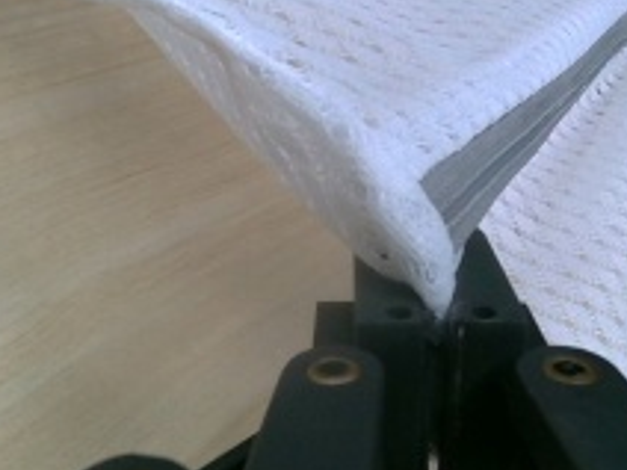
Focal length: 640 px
From the camera's viewpoint, the closer of point [107, 237] and point [486, 453] is point [486, 453].
Point [575, 409] has a depth from the camera of 6.4cm.
Depth-wise, point [181, 146] exceeds point [19, 125] by 2.3cm.
In this image, the depth of point [125, 51] is roughly 15.8cm.
